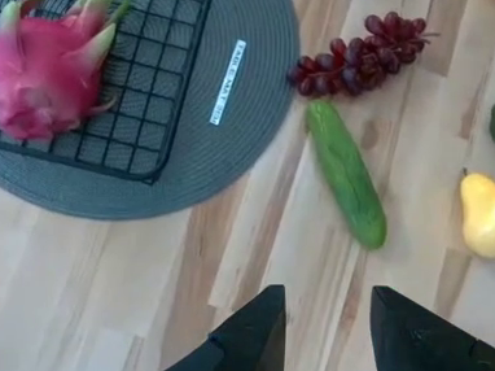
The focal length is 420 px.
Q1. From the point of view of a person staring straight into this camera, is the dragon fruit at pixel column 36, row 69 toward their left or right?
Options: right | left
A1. right

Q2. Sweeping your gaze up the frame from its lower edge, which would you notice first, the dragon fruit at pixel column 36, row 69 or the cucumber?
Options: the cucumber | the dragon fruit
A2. the cucumber

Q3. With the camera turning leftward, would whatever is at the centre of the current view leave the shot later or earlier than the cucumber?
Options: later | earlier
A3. later

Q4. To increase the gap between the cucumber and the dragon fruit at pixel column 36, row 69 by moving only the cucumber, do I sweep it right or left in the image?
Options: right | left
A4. right

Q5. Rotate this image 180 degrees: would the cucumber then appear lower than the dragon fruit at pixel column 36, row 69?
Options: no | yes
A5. no

